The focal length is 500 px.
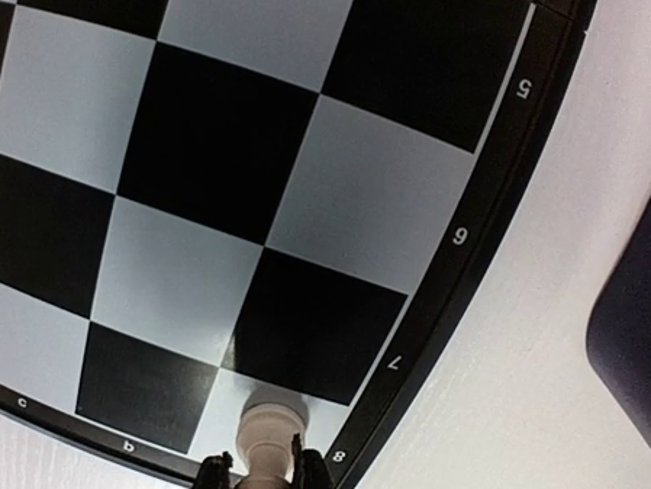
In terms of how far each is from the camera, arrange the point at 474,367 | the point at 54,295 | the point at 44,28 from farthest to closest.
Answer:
the point at 474,367 > the point at 54,295 > the point at 44,28

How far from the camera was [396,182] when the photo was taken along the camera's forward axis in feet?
0.308

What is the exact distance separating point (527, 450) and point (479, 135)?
10.7 cm

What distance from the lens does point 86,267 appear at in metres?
0.098

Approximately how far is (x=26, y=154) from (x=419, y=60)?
3.15 inches

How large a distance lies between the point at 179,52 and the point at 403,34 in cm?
4.1

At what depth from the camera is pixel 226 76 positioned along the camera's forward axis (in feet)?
0.278

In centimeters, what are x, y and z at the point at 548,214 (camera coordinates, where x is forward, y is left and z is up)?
(11.3, -5.4, 0.7)

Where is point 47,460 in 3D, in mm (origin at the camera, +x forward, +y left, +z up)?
(142, 93, -76)

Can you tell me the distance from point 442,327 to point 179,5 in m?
0.084

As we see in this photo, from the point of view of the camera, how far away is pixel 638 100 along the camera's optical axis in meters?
0.103

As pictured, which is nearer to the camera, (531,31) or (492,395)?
(531,31)

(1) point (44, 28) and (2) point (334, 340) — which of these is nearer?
(1) point (44, 28)

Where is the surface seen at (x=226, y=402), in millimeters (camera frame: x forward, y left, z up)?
(112, 23, -38)

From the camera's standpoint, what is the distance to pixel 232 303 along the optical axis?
102 mm

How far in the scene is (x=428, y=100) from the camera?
0.088 m

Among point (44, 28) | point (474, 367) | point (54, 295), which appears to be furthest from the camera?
point (474, 367)

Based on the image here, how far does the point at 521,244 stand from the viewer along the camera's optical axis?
11.6 cm

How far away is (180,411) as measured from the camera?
0.371ft

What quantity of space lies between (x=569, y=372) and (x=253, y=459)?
0.093 metres

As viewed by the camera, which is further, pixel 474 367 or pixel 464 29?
pixel 474 367

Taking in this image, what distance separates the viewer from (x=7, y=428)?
136 millimetres

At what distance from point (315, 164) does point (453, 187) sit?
0.027 metres
